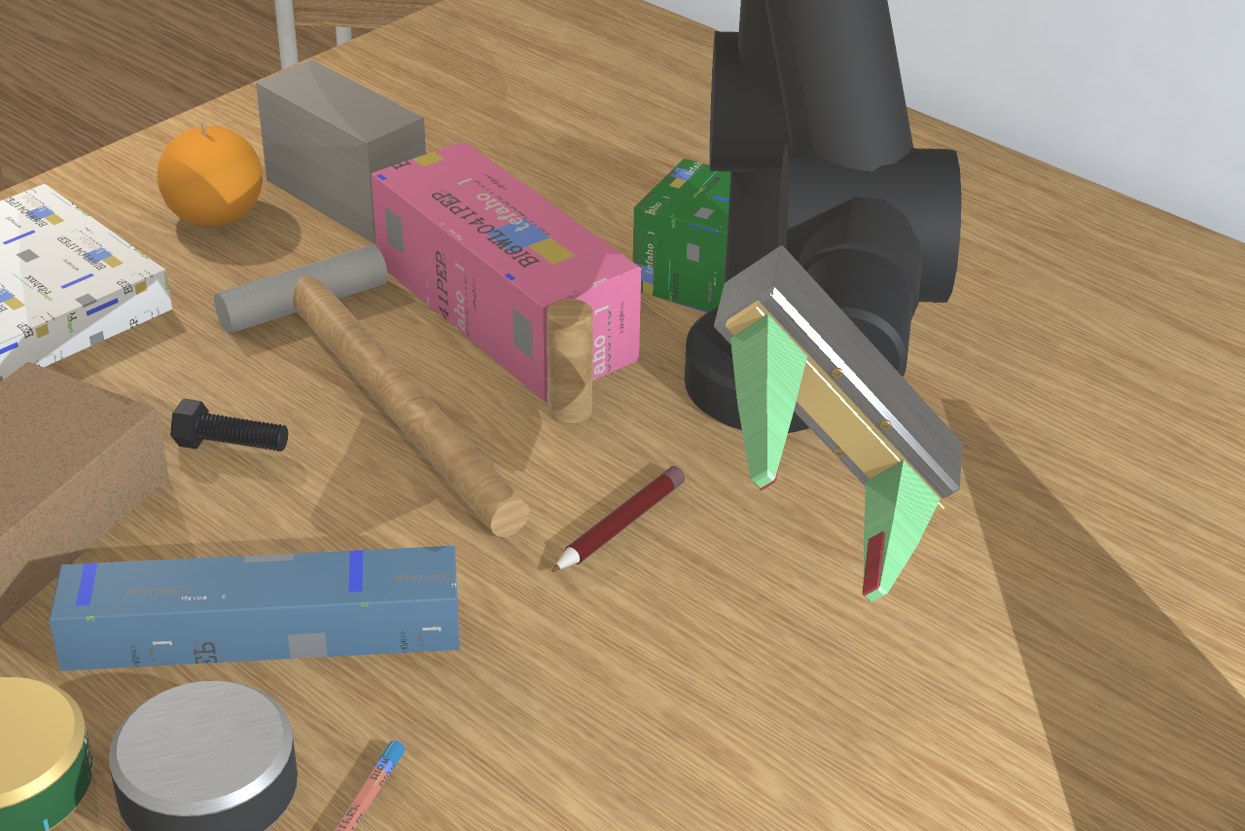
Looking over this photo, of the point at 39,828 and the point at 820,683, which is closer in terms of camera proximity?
the point at 39,828

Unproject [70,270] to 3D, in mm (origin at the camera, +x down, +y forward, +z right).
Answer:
(-93, 1232, -352)

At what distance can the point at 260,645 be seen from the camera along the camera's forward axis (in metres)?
0.991

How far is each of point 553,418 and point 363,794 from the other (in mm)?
314

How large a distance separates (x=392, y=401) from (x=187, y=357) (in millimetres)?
154

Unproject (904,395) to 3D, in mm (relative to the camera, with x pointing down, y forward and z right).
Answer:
(-9, 868, 127)

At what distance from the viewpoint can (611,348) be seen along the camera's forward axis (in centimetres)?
119.2

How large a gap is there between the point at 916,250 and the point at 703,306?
0.333 m

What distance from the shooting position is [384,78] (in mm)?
1510

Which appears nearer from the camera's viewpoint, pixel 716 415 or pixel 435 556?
pixel 435 556

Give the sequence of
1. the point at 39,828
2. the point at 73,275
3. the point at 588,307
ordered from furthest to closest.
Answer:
1. the point at 73,275
2. the point at 588,307
3. the point at 39,828

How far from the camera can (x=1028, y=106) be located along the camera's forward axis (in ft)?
4.620

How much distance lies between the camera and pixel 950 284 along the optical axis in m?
0.958

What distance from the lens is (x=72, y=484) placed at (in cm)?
103.4

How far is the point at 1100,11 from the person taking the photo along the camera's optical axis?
4.367 ft

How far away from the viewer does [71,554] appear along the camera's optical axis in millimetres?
1052

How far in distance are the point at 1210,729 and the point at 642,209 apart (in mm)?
484
